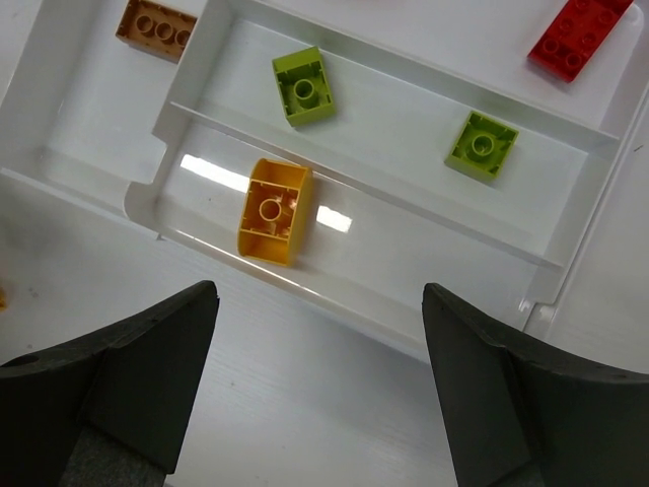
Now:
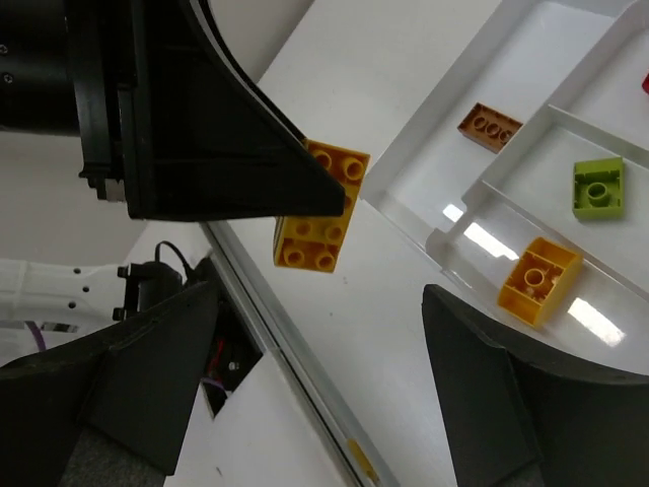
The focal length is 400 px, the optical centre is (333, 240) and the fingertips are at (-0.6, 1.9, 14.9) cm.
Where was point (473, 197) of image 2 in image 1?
[169, 128]
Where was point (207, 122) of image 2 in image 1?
out of view
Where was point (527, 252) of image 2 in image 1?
[254, 181]
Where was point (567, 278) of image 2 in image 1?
[304, 198]
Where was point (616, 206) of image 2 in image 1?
[326, 103]
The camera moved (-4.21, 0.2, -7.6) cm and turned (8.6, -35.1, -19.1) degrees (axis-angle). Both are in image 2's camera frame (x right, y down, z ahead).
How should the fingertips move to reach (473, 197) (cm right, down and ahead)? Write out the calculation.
In image 1: (169, 128)
Lens distortion: small, but there's too little parallax to triangulate reliably
Estimated depth ≈ 35.4 cm
Right of the camera = (x − centre x) × depth ÷ focal length = (473 − 333) × 35.4 ÷ 400 = 12.4 cm
Down from the camera = (y − centre y) × depth ÷ focal length = (197 − 240) × 35.4 ÷ 400 = -3.8 cm
Offset = (right, down, depth) − fingertips = (12.4, -3.8, 35.4) − (-0.6, 1.9, 14.9) = (13.0, -5.7, 20.5) cm
Between the fingers? no
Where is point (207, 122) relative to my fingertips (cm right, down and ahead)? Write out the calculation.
In image 1: out of view, so can't triangulate
Estimated depth ≈ 14.9 cm
Right of the camera = (x − centre x) × depth ÷ focal length = (207 − 333) × 14.9 ÷ 400 = -4.7 cm
Down from the camera = (y − centre y) × depth ÷ focal length = (122 − 240) × 14.9 ÷ 400 = -4.4 cm
Offset = (right, down, depth) − fingertips = (-4.7, -4.4, 14.9) − (-0.6, 1.9, 14.9) = (-4.1, -6.3, 0.0) cm
Between the fingers? no
